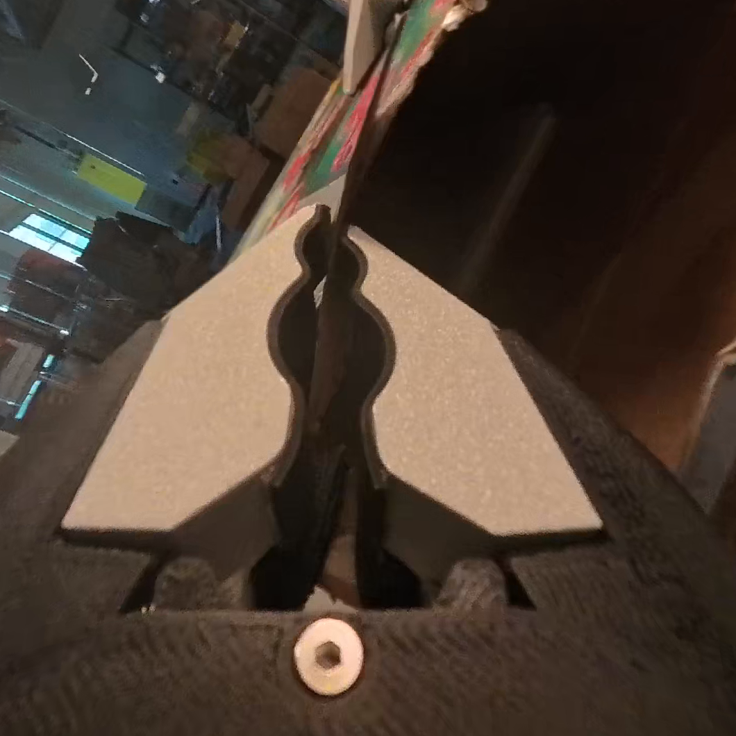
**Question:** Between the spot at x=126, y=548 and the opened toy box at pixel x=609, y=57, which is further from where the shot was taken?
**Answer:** The opened toy box at pixel x=609, y=57 is further.

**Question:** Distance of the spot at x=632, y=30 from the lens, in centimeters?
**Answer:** About 17.6 centimeters from the camera.

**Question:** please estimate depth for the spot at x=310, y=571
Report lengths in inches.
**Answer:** That's 8.3 inches.

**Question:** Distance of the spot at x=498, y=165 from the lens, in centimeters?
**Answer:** Around 19.8 centimeters.

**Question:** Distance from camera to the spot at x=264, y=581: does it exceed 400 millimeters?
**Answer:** no

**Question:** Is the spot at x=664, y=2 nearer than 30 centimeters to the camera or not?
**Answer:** yes

